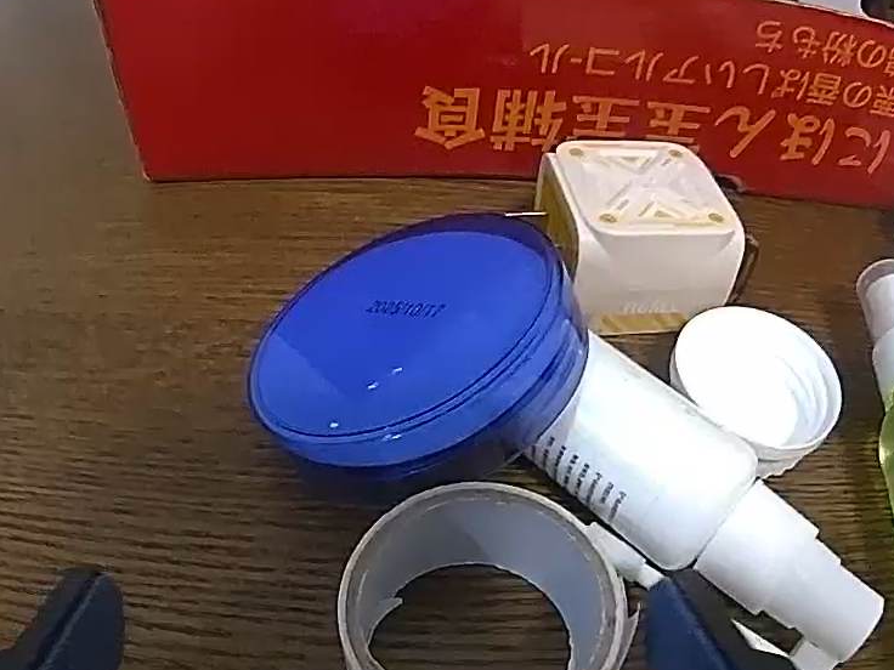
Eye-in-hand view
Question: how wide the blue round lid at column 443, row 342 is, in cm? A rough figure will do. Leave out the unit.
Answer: 7

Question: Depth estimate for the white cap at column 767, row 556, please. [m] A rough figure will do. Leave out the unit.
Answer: 0.11

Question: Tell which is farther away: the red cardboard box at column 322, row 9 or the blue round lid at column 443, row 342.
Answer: red cardboard box

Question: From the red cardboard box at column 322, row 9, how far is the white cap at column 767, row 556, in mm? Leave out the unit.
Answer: 160

